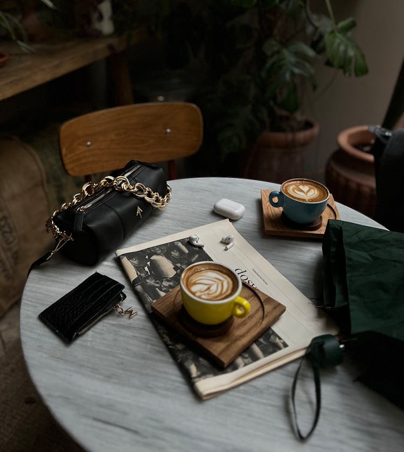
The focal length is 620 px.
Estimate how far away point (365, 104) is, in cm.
232.9
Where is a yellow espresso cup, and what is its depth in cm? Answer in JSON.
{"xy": [212, 293], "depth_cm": 85.3}
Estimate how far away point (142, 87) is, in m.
2.201
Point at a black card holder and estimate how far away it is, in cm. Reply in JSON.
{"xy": [83, 306], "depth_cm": 90.9}
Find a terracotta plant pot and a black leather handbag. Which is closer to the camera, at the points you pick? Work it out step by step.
Terracotta plant pot: pixel (353, 171), depth ≈ 190.0 cm
Black leather handbag: pixel (107, 213), depth ≈ 101.1 cm
Comparison: 101.1 < 190.0
Closer to the camera: black leather handbag
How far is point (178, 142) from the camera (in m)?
1.530
